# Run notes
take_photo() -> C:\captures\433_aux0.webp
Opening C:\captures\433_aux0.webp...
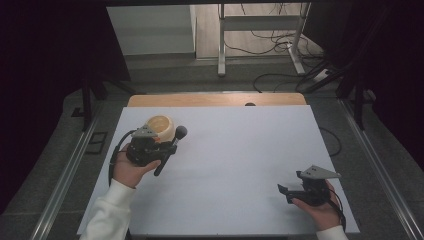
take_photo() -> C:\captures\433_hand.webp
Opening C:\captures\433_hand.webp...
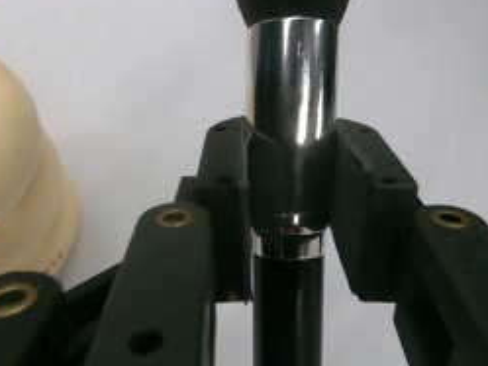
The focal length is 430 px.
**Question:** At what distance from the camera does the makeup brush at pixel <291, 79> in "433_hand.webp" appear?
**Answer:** 99 millimetres

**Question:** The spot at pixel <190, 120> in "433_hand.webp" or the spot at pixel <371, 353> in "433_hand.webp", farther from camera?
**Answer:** The spot at pixel <190, 120> in "433_hand.webp"

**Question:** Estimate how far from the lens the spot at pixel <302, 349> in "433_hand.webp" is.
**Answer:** 104 millimetres

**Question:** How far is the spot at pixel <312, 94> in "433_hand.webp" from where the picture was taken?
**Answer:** 100 millimetres

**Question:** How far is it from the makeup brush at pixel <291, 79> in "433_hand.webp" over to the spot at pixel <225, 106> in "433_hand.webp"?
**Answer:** 201 millimetres

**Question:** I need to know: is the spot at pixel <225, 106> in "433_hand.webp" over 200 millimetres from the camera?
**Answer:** Yes

